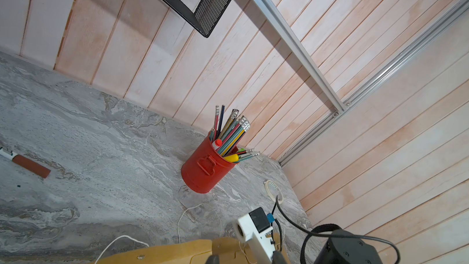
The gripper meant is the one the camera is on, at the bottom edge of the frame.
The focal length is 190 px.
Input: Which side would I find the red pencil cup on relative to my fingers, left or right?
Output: For the red pencil cup, it's left.
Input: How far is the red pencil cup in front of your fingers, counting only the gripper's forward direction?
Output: 0.296m or so.
